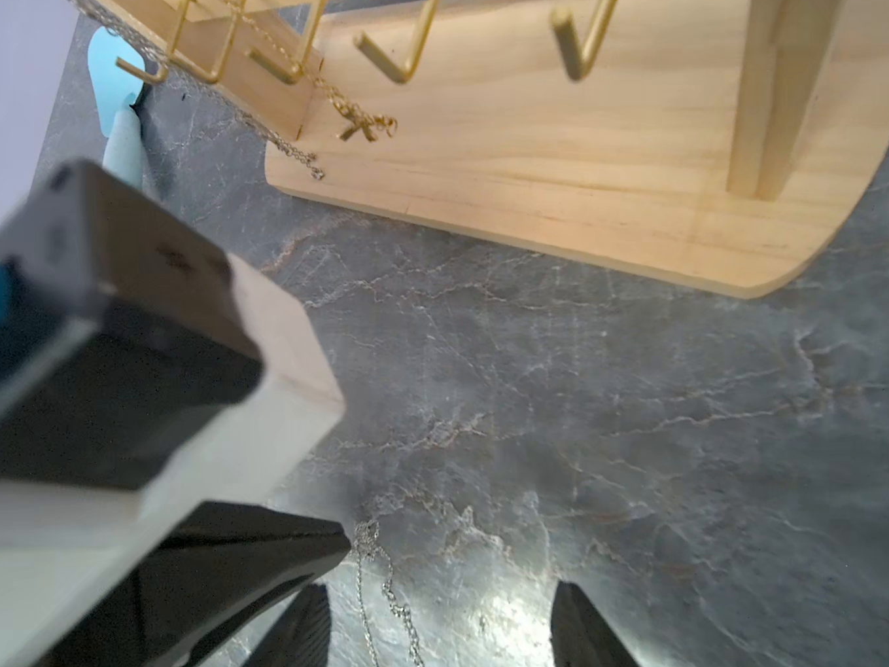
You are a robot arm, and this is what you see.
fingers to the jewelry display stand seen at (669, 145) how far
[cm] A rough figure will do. about 14 cm
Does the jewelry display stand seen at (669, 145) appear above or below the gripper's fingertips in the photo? above
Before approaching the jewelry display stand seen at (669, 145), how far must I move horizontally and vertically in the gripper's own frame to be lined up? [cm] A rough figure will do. 7 cm right, then 8 cm up
